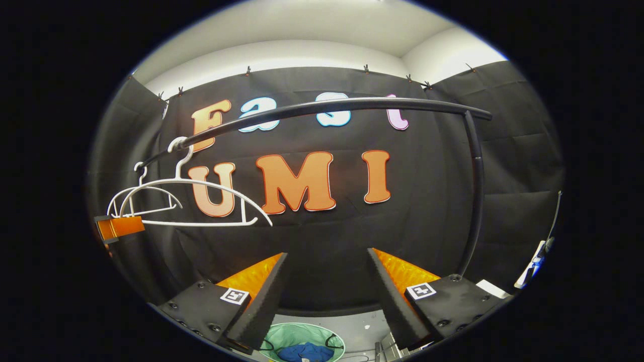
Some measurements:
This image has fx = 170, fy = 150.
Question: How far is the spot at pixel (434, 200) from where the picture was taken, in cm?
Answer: 81.3 cm.

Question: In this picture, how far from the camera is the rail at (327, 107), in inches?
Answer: 7.2 in.

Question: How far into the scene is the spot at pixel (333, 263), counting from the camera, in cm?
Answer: 77.8 cm.

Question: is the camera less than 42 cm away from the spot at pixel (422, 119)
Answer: No.

